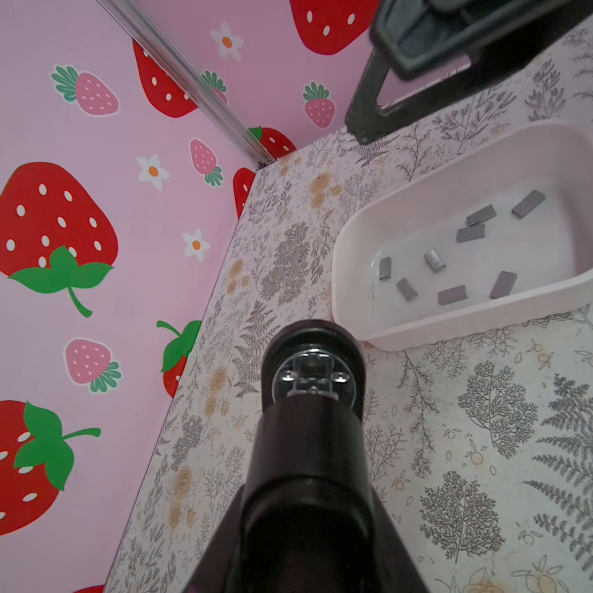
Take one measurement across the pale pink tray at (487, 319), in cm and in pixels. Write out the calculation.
True span ≈ 16.7 cm
Edge pixels: (436, 169), (517, 323)
Apparent span = √((517 − 436)² + (323 − 169)²) = 174 px
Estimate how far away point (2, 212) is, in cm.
47.5
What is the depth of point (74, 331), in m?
0.531
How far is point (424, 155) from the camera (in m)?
0.460
